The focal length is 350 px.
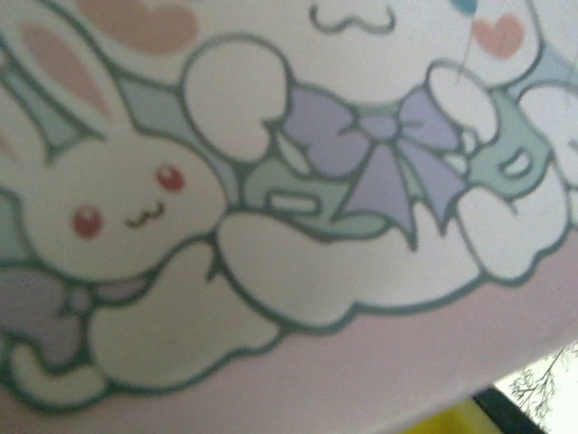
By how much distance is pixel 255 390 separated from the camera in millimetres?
79

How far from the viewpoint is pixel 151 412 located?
74 mm

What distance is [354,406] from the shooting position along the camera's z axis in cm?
8.2

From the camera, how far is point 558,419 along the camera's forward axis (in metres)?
0.13

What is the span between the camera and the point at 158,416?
0.07m

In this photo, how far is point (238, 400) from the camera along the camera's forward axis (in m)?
0.08

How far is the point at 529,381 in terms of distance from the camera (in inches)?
5.14
